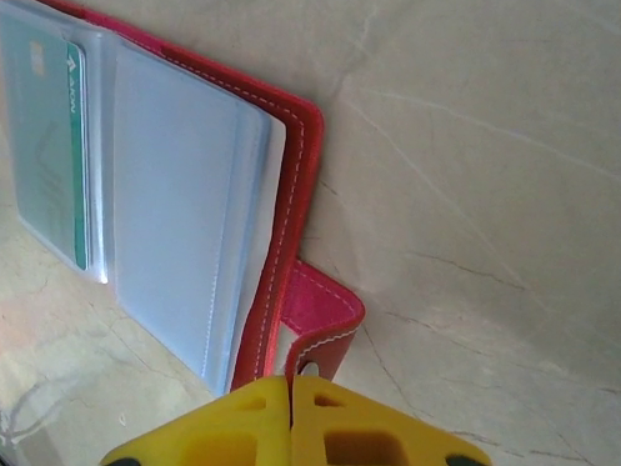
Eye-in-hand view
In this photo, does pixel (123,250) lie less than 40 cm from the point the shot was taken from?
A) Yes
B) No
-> A
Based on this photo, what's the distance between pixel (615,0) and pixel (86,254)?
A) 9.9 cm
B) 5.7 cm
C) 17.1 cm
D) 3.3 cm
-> C
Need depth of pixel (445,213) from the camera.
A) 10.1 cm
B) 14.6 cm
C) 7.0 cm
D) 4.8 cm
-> A
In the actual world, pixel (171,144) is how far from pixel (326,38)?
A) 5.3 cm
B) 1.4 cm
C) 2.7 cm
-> A
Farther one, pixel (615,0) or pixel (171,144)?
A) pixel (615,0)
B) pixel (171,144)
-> B
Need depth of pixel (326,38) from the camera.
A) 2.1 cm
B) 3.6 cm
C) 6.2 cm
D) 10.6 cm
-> D
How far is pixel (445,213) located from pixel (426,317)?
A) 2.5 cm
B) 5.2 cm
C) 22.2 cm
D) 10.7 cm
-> A
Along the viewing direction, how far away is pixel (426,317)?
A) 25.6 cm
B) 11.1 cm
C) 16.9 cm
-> B
